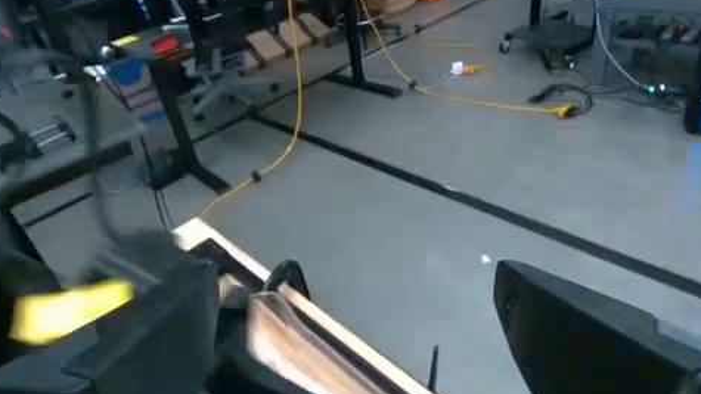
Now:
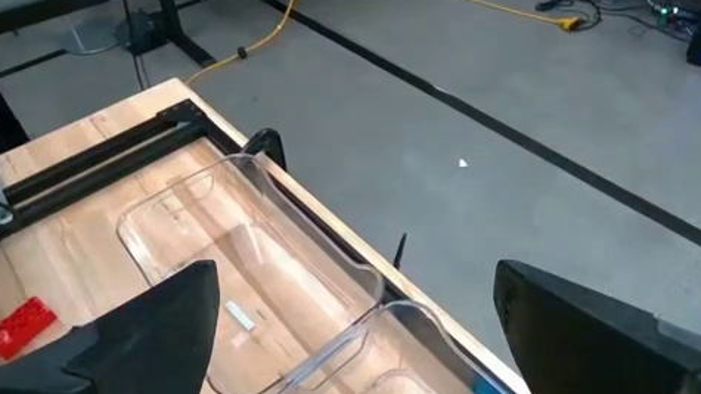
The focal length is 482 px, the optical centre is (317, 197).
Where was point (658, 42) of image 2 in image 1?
[653, 117]
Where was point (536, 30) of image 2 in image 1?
[533, 121]
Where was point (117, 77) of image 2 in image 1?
[140, 212]
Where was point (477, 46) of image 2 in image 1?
[478, 143]
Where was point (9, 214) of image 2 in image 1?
hidden
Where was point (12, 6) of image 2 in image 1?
[47, 171]
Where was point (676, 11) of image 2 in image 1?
[663, 87]
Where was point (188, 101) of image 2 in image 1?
[209, 240]
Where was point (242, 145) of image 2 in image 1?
[265, 279]
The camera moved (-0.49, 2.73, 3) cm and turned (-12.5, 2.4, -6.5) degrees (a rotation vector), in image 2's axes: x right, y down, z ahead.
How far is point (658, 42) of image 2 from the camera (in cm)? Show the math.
Same point in image 1: (653, 117)
Lens distortion: small
With the camera's turn undone = (653, 117) rotated by (12.5, -2.4, 6.5) degrees = (653, 47)
Parallax in x = 653 - 658 = -5 px, too small to triangulate
Depth: about 253.1 cm
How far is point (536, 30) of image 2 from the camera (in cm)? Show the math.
Same point in image 1: (533, 121)
Lens distortion: small
With the camera's turn undone = (533, 121) rotated by (12.5, -2.4, 6.5) degrees = (534, 36)
Parallax in y = 36 - 30 = 6 px, too small to triangulate
Depth: about 267.9 cm
